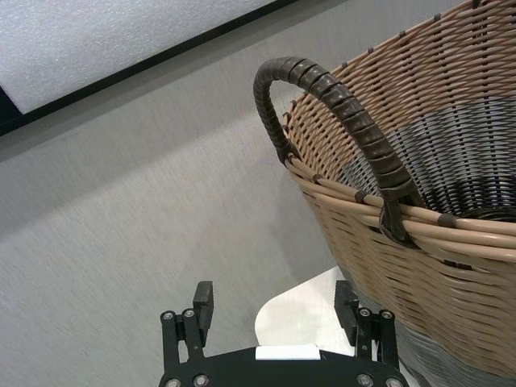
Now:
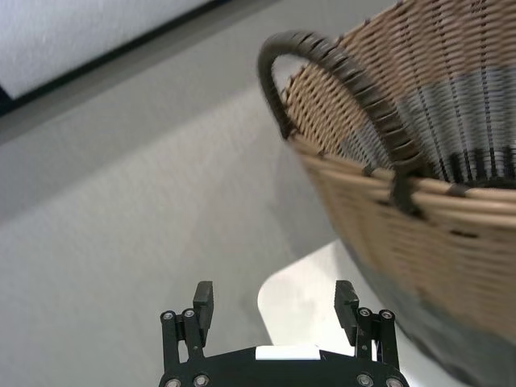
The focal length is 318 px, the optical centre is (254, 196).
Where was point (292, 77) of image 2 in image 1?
[294, 102]
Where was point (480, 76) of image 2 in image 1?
[483, 106]
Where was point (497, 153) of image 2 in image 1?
[502, 183]
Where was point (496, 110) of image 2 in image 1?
[500, 140]
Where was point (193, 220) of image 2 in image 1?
[194, 239]
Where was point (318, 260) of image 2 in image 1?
[319, 285]
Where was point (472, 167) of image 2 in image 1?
[477, 196]
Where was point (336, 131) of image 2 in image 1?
[338, 156]
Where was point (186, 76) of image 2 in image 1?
[192, 97]
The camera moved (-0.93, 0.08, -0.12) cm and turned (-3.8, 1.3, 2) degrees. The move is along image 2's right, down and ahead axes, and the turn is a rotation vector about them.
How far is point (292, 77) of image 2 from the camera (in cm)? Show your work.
Same point in image 1: (294, 102)
Lens distortion: small
With the camera's turn undone = (294, 102) rotated by (3.8, -1.3, -2) degrees = (284, 78)
Disparity in x = 284 - 292 = -8 px, too small to triangulate
Estimated depth ≈ 36.4 cm
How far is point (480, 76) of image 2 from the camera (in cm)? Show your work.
Same point in image 1: (483, 106)
Lens distortion: small
With the camera's turn undone = (483, 106) rotated by (3.8, -1.3, -2) degrees = (473, 76)
Disparity in x = 473 - 480 = -7 px, too small to triangulate
Estimated depth ≈ 40.5 cm
